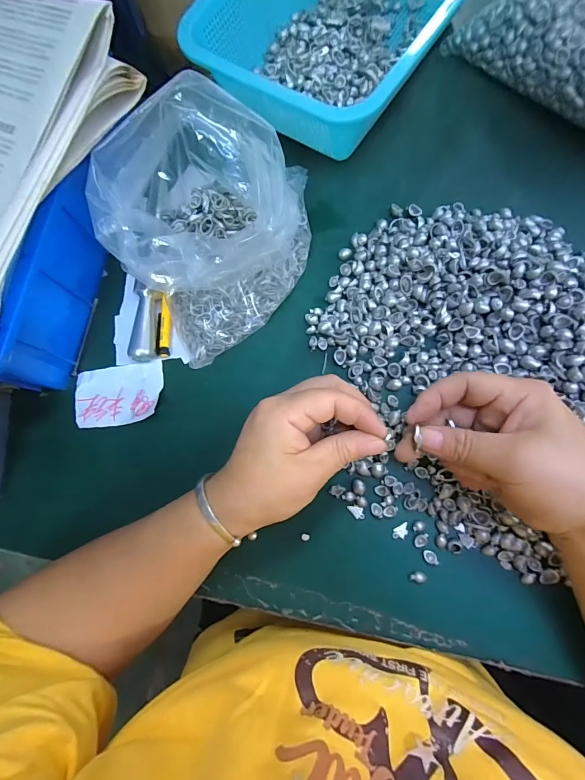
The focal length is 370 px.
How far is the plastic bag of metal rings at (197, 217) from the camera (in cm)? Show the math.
Opposite edges: (131, 112), (277, 309)
Physical size ≈ 19.4 cm
Size in the image = √((277 − 131)² + (309 − 112)²) = 245 px
Distance = focal length × physical size / size in the image = 370 × 19.4 / 245 = 29.3 cm
